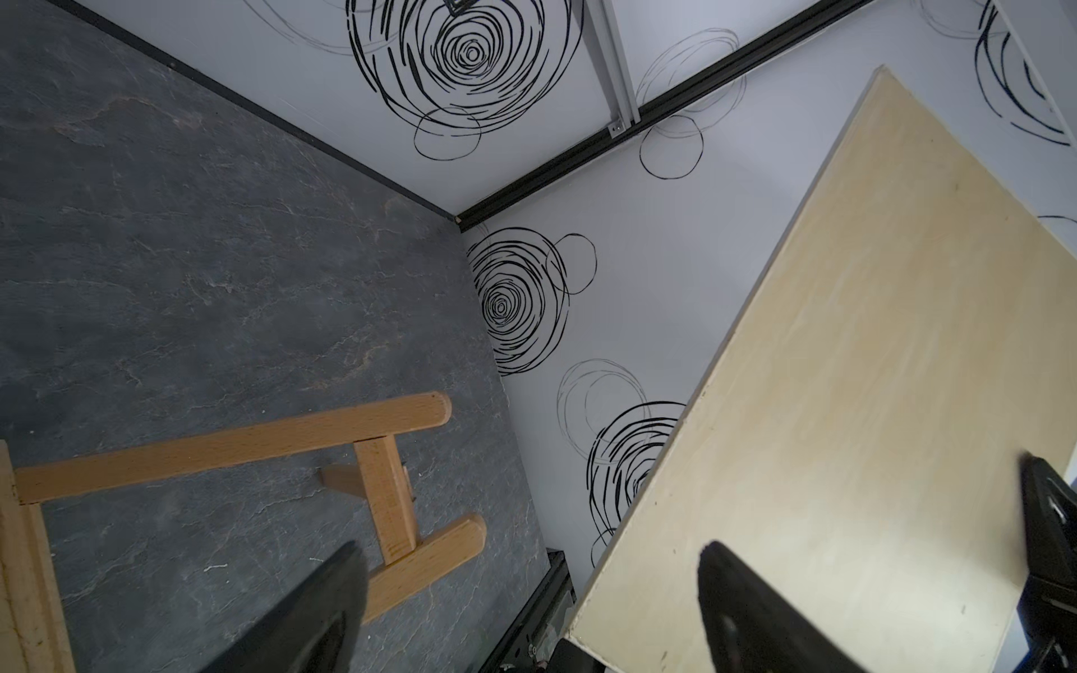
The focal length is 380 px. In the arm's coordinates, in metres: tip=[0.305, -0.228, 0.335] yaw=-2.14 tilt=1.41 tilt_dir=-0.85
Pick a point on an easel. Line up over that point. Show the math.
Easel: pixel (439, 557)
Going straight down, the gripper lands at: (27, 654)
Gap right in the picture: about 0.074 m
Gap up in the picture: about 0.033 m
Picture right, in the arm's axes = (cos(yaw), sin(yaw)) = (cos(-2.14), sin(-2.14)) = (-0.539, -0.842)
Picture up, in the arm's axes = (-sin(yaw), cos(yaw)) = (0.842, -0.539)
Move = gap right * picture right + gap up * picture up = 0.074 * (-0.539, -0.842) + 0.033 * (0.842, -0.539) = (-0.012, -0.080) m
Goal = tip + move = (0.305, -0.228) + (-0.012, -0.080) = (0.293, -0.308) m
Distance to move = sqrt((-0.012)^2 + (-0.080)^2) = 0.081 m
Lined up before the move (within 0.02 m)? 0.081 >= 0.02, so no
